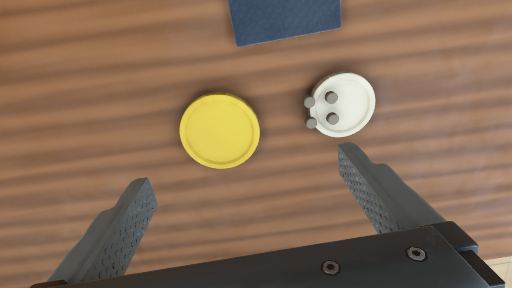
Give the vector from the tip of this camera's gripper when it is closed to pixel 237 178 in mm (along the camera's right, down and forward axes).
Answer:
(-13, 17, 124)

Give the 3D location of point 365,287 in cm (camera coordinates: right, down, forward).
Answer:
(2.4, 3.2, 6.1)

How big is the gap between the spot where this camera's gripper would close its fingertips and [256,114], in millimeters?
109

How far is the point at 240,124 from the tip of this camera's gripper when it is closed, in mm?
99

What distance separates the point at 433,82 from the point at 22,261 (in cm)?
48.1

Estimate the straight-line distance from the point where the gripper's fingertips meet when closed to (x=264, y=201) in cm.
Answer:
14.5

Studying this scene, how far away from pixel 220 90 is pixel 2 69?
18.7 cm

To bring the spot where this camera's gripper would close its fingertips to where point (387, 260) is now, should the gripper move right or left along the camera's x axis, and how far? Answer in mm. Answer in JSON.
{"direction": "right", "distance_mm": 38}

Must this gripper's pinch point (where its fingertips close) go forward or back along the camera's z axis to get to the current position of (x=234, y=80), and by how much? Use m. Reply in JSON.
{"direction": "forward", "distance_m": 0.084}

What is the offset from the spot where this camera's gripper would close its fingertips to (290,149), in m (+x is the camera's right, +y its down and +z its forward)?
(0.041, -0.013, 0.114)

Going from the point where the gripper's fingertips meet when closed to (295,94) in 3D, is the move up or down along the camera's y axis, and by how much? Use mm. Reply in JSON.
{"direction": "up", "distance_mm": 64}

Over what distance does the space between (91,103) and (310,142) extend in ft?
0.69

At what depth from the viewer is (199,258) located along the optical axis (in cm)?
32.9

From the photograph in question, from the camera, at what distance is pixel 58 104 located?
0.25 meters

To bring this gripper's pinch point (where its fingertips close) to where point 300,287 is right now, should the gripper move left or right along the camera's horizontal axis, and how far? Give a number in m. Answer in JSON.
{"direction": "right", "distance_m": 0.017}

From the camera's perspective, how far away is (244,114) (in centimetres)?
25.1

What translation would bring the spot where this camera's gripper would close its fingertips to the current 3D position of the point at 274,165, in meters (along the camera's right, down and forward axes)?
(0.026, 0.004, 0.120)

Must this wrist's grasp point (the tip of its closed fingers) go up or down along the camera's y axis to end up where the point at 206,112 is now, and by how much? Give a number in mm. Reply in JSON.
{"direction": "up", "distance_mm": 47}

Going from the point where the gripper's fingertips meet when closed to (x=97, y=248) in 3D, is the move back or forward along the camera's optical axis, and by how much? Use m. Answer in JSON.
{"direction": "back", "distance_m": 0.054}

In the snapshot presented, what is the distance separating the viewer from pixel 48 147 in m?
0.27
